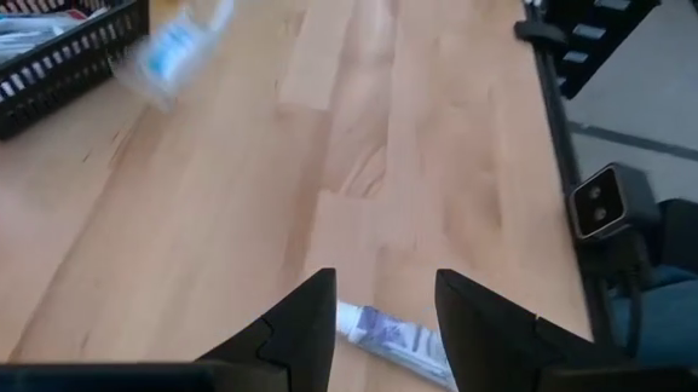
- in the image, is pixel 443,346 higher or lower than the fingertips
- Pixel 443,346 is lower in the image.
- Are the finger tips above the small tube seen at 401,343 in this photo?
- Yes.
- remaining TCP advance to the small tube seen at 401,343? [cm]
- Roughly 8.3 cm ahead of the tips.
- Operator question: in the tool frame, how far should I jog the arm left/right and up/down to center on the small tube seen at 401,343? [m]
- Go 0.016 m to the right and 0.081 m down.
